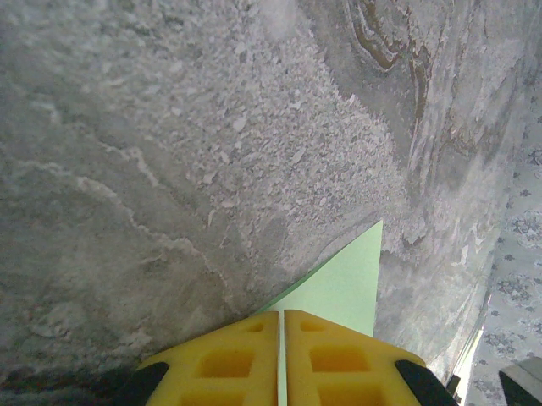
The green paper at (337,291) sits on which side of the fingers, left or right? right
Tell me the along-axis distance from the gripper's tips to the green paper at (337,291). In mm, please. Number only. 29
